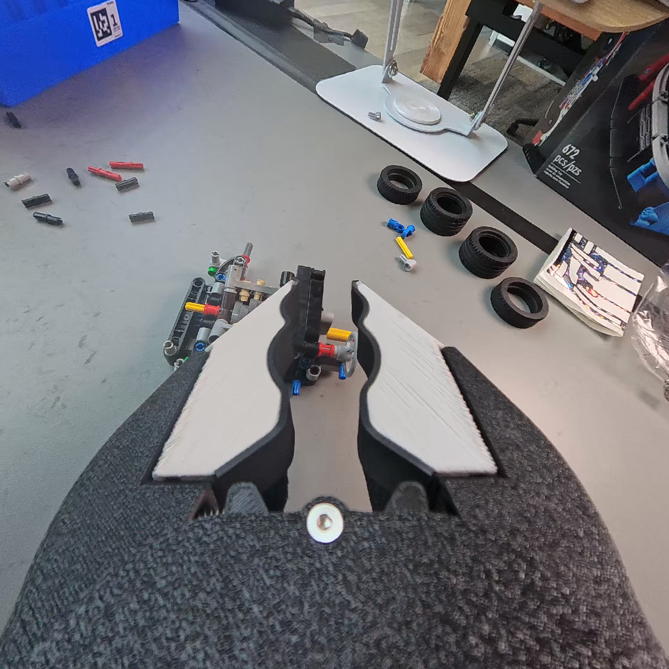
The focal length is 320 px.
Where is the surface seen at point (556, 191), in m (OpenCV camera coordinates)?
(0.267, -0.173, 0.380)

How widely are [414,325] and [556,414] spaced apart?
0.617 ft

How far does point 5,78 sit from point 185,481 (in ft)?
1.226

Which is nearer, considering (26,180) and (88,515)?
(88,515)

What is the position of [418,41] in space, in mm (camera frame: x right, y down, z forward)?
(676, -2369, 2458)

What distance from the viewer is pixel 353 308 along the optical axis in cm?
13.4

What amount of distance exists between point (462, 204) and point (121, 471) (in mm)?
320

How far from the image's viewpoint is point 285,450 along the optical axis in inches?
2.94

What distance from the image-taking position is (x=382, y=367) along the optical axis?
8.9 cm

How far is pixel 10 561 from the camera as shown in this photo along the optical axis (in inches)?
5.37

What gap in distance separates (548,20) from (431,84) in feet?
3.365

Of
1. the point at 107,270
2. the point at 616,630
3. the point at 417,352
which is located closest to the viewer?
the point at 616,630

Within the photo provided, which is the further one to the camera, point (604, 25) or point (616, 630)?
point (604, 25)

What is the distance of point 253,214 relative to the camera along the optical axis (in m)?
0.259

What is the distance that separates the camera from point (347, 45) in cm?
46.6

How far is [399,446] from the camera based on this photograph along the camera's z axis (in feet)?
0.228

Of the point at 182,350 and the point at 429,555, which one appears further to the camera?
the point at 182,350

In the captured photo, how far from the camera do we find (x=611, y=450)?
226mm

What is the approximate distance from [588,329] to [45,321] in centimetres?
39.7

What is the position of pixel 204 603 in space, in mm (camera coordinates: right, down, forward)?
(-18, 36, 45)

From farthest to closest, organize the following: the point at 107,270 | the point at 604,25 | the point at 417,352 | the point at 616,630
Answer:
the point at 604,25 > the point at 107,270 > the point at 417,352 > the point at 616,630

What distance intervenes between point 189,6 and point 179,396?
1.986ft

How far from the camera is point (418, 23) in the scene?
8.821 ft
